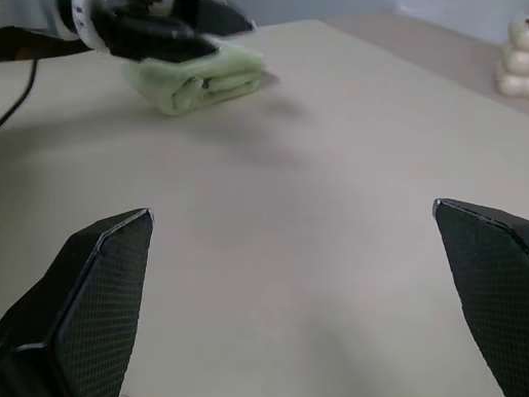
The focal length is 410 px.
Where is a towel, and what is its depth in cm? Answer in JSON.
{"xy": [180, 87], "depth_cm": 43.3}
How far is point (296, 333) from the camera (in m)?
0.22
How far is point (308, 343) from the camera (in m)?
0.22
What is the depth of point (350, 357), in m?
0.21
